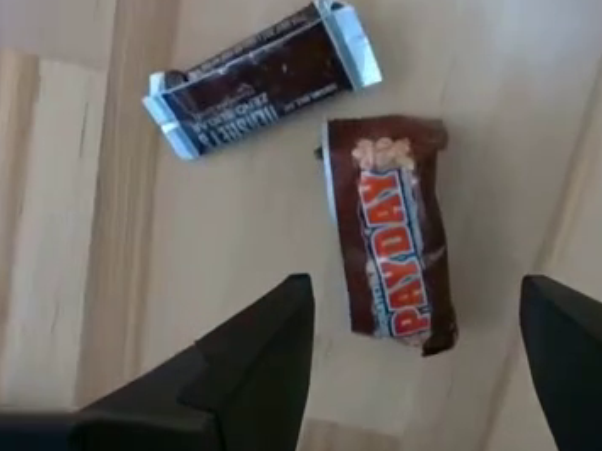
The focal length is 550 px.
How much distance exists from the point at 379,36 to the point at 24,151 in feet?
0.442

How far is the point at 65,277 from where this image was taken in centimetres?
22.2

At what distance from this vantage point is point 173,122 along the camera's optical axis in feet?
0.628

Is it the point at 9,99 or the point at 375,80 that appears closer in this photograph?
the point at 375,80

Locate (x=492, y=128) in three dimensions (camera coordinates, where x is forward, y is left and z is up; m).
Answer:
(0.180, -0.065, 0.033)

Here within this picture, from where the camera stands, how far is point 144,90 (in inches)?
7.78

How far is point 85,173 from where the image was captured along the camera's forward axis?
0.209m

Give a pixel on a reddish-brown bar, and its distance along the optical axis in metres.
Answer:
(399, 258), 0.172 metres

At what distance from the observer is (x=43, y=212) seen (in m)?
0.216

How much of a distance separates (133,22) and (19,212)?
0.084 metres

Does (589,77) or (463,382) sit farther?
(463,382)

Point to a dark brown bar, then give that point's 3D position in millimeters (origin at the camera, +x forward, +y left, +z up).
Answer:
(267, 78), at (178, 10, 47)

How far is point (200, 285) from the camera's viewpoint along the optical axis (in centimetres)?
21.3

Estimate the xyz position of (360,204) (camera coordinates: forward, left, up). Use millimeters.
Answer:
(171, -19, 7)

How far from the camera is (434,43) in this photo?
17.6 cm

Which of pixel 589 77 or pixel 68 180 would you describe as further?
pixel 68 180

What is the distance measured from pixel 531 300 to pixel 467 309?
0.105 metres

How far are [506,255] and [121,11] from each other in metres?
0.158

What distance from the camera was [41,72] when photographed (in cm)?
20.2
